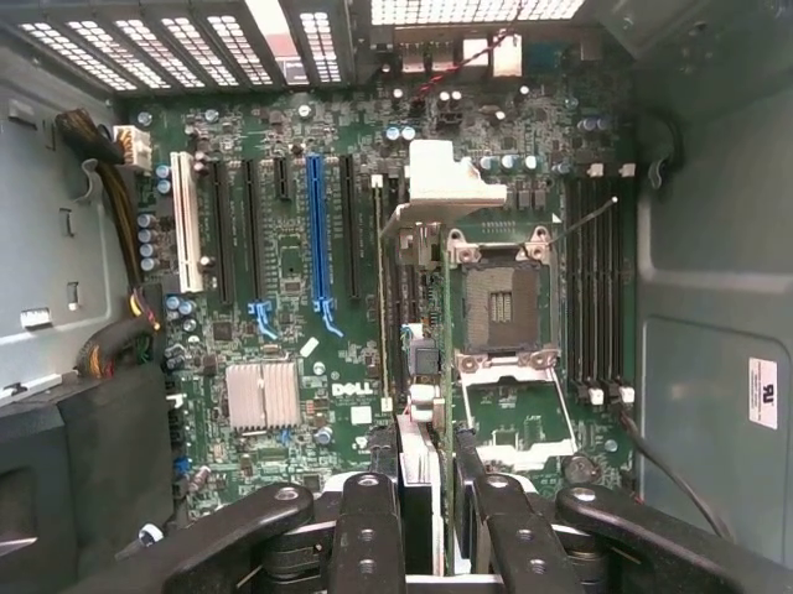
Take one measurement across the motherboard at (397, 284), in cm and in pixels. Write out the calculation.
Actual size ≈ 30.6 cm
Endpoints: (164, 304), (634, 264)
Apparent size = √((634 - 164)² + (304 - 264)²) = 472 px
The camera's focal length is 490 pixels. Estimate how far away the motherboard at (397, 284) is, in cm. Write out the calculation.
Depth = focal length · actual size / apparent size = 490 · 30.6 / 472 = 31.8 cm
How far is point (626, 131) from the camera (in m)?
0.314
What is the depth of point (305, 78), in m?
0.289
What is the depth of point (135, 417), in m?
0.260
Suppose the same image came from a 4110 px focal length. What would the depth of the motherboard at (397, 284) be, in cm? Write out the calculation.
Depth = focal length · actual size / apparent size = 4110 · 30.6 / 472 = 266.5 cm
